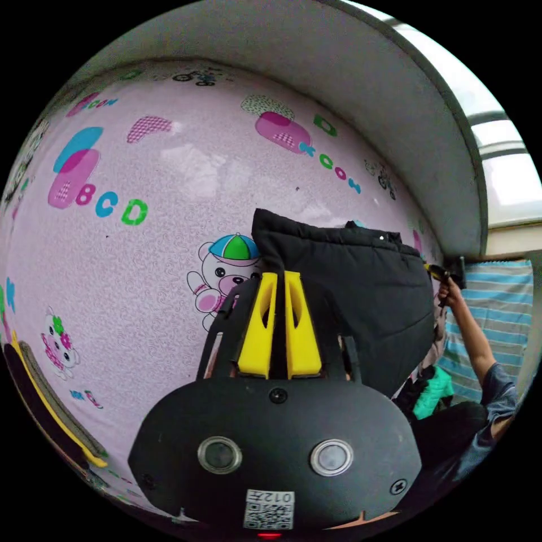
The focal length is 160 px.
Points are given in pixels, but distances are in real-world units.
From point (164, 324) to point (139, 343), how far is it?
40mm

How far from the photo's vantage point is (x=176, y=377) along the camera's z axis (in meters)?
0.138

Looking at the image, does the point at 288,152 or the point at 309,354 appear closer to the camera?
the point at 309,354

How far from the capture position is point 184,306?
5.88 inches

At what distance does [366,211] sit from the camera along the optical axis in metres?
0.280

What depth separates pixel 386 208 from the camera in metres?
0.324

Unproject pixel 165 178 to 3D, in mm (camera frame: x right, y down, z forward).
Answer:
(-127, -115, 142)

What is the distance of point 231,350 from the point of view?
0.067m

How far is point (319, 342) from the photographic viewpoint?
0.071 meters

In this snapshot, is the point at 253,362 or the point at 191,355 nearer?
the point at 253,362

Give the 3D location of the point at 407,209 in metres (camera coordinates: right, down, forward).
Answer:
(0.474, -0.231, 0.404)

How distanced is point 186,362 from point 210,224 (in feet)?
0.507

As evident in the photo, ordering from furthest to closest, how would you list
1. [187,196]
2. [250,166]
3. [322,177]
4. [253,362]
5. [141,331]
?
[322,177]
[250,166]
[187,196]
[141,331]
[253,362]

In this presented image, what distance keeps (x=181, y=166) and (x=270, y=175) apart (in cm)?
11.9

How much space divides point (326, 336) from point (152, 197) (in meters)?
0.211

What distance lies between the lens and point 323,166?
0.790 ft

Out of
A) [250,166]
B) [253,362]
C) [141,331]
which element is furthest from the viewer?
[250,166]

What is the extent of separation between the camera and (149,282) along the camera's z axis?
0.136 m

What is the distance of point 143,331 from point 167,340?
28mm

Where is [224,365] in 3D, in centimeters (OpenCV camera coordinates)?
(-2.1, 3.9, 6.1)

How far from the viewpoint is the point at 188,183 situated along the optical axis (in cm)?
15.4

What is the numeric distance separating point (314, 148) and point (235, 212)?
21.1 centimetres
